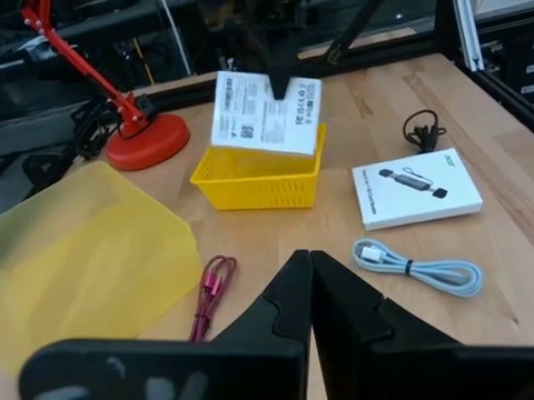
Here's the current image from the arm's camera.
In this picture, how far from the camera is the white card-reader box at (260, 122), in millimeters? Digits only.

406

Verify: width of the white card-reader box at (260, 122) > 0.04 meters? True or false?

true

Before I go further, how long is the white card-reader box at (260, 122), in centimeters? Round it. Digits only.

12

